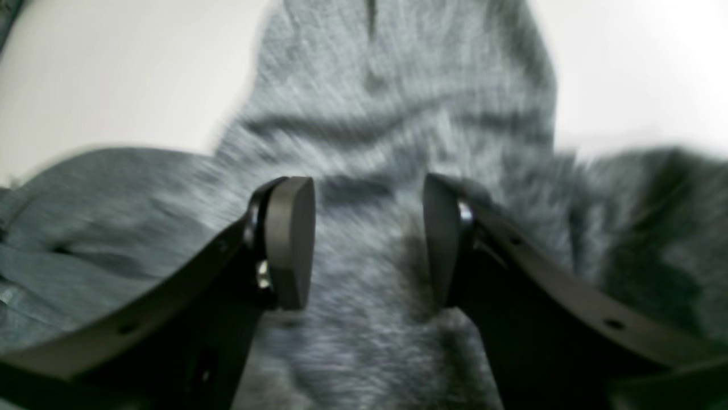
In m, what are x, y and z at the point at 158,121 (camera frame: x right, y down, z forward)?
(-0.147, -0.060, 0.221)

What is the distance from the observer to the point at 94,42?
288mm

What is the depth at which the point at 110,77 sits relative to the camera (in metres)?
0.262

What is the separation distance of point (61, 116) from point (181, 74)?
16.5 cm

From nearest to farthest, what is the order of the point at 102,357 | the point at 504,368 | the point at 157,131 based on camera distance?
the point at 102,357
the point at 504,368
the point at 157,131

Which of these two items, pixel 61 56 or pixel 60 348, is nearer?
pixel 60 348

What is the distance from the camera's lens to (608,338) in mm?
48

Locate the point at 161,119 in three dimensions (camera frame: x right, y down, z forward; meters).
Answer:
(-0.144, -0.061, 0.220)

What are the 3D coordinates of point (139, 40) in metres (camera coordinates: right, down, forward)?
(-0.186, -0.136, 0.255)

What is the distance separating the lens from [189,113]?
0.682 feet

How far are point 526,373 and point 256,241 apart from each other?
0.071 m

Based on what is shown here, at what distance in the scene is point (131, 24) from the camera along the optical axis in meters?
0.265

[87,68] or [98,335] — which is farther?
[87,68]

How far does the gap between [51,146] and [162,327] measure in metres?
0.347

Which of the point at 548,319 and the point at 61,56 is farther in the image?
the point at 61,56

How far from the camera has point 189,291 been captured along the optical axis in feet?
0.208

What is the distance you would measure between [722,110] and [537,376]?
0.101m

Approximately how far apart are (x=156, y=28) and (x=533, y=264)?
1.028 ft

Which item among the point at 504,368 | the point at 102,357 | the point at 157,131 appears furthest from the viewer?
the point at 157,131

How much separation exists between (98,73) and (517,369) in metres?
0.371

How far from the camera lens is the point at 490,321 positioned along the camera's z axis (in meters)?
0.079

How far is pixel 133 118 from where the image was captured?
0.234 m

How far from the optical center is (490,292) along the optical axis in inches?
3.06
